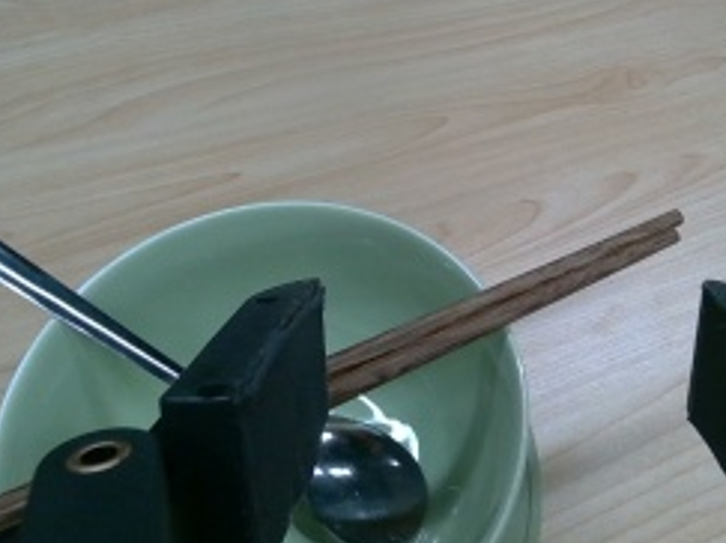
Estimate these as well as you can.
* **the green bowl seen at (x=473, y=425) distance from viewpoint:** 7.0 in.
* **depth reading for the surface at (x=79, y=132):** 12.3 in.
* **camera depth of the metal spoon seen at (x=360, y=478):** 7.1 in.
* **deeper object, the surface at (x=31, y=413) vs the surface at (x=365, y=431):** The surface at (x=365, y=431).
* **depth of the surface at (x=237, y=281):** 7.7 in.
* **true distance the green bowl seen at (x=473, y=425) to the metal spoon seen at (x=360, y=478):** 1.4 in.
* **depth of the surface at (x=156, y=177):** 11.6 in.
